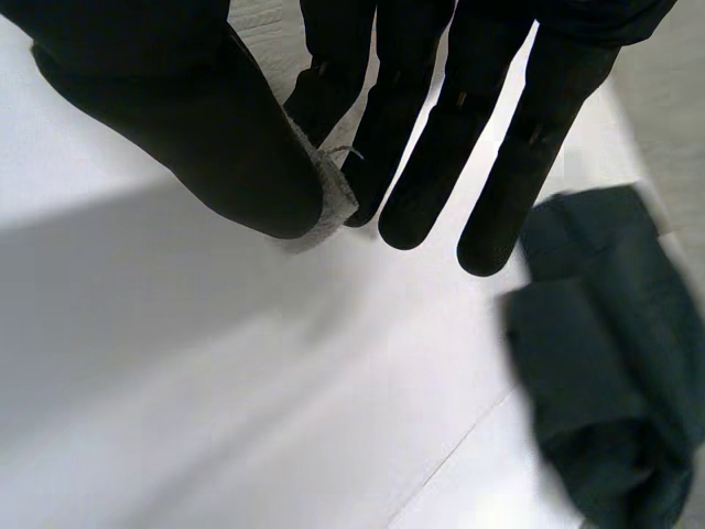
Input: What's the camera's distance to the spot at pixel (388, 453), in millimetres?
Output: About 235 millimetres
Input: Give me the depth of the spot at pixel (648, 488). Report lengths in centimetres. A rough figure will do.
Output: About 28 centimetres
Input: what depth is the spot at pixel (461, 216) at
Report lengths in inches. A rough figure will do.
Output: About 13 inches
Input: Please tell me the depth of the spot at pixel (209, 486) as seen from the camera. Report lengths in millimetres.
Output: About 180 millimetres
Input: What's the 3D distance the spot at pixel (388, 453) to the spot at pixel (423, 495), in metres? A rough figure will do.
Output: About 0.04 metres
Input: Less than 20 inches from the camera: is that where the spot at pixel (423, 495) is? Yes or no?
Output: Yes
